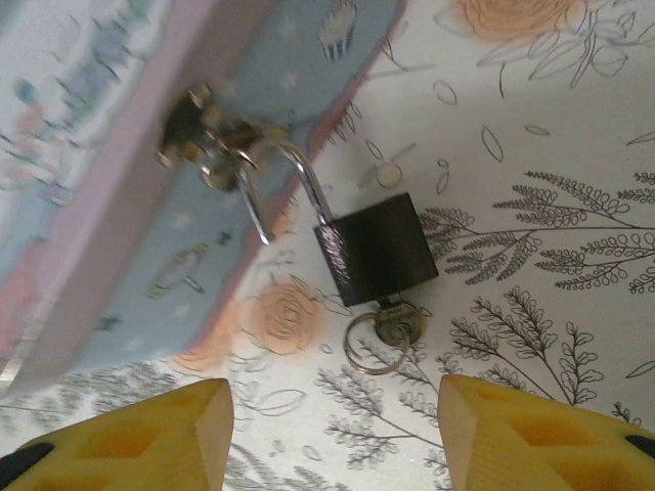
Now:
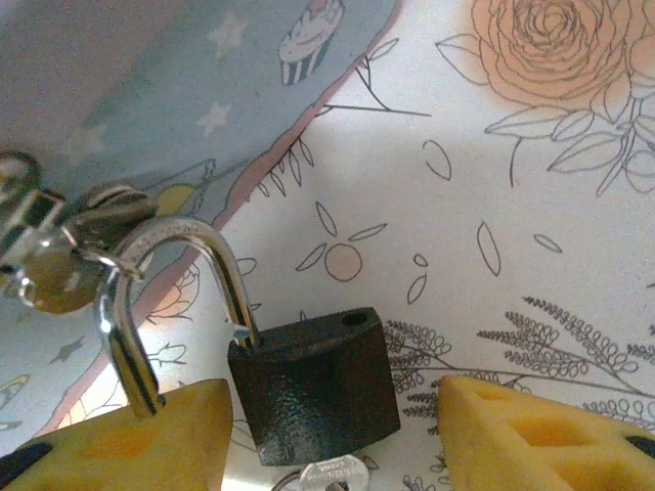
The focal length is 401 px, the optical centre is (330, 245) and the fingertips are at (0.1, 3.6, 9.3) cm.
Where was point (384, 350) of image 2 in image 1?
[415, 215]
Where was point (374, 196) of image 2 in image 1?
[404, 128]
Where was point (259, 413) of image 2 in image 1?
[336, 267]
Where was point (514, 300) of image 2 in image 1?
[517, 176]
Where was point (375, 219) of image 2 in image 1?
[406, 142]
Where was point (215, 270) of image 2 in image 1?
[303, 179]
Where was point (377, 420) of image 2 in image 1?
[419, 267]
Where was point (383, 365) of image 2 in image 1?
[418, 227]
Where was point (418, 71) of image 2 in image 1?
[423, 39]
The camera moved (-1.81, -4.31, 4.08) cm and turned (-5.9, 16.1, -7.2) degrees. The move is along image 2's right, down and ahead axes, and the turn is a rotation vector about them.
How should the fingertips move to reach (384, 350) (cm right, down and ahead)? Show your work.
In image 1: (415, 215)
Lens distortion: small
With the camera's turn undone = (415, 215) rotated by (5.9, -16.1, 7.2) degrees = (307, 178)
Shift in y = 178 − 350 = -172 px
Pixels from centre = 178 − 245 = -67 px
Depth = (focal length × move down − pixels from centre × move ahead) / shift = (401 × (-4.31) − (-67) × 4.08) / (-172) = (-1728.31 − (-273.36)) / (-172) = -1454.95 / (-172) = 8.5 cm
Right of the camera = (x − centre x) × depth / focal length = (384 − 330) × 8.5 / 401 = 1.1 cm
Down from the camera = (y − centre y) × depth / focal length = (350 − 245) × 8.5 / 401 = 2.2 cm
From the fingertips = (right, down, depth) − fingertips = (1.1, 2.2, 8.5) − (0.1, 3.6, 9.3) = (1.0, -1.4, -0.8) cm
Would closing now pinch that exact spot? maybe
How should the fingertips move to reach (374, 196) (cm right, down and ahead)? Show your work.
In image 1: (404, 128)
Lens distortion: small
With the camera's turn undone = (404, 128) rotated by (5.9, -16.1, 7.2) degrees = (308, 87)
Shift in y = 87 − 196 = -109 px
Pixels from centre = 87 − 245 = -158 px
Depth = (focal length × move down − pixels from centre × move ahead) / shift = (401 × (-4.31) − (-158) × 4.08) / (-109) = (-1728.31 − (-644.64)) / (-109) = -1083.67 / (-109) = 9.9 cm
Right of the camera = (x − centre x) × depth / focal length = (374 − 330) × 9.9 / 401 = 1.1 cm
Down from the camera = (y − centre y) × depth / focal length = (196 − 245) × 9.9 / 401 = -1.2 cm
From the fingertips = (right, down, depth) − fingertips = (1.1, -1.2, 9.9) − (0.1, 3.6, 9.3) = (1.0, -4.8, 0.6) cm
Would closing now pinch that exact spot? no
